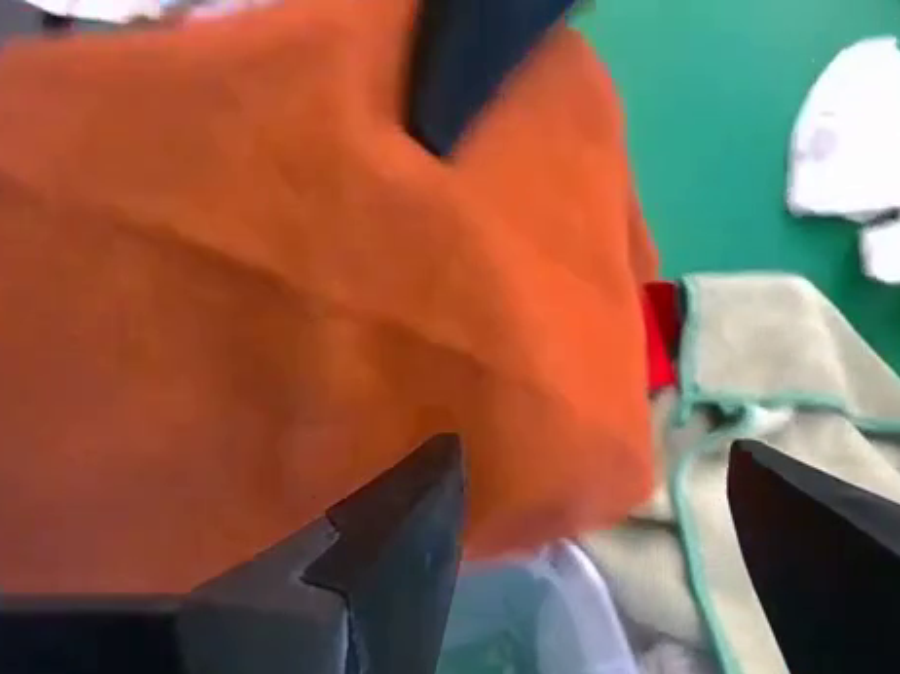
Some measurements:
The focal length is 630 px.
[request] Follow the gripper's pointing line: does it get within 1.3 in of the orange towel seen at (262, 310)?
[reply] nope
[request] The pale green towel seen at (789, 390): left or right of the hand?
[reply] right
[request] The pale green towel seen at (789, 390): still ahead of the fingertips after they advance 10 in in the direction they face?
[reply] nope
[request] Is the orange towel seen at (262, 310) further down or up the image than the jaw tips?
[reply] up
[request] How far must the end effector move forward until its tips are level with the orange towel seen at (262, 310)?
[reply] around 0.5 in
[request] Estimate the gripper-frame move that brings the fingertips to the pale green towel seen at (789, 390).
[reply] 4.6 in to the right / 2.9 in down / 7.8 in forward
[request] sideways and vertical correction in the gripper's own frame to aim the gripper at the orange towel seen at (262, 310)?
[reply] 2.4 in to the left / 0.9 in up
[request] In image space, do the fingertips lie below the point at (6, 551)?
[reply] nope
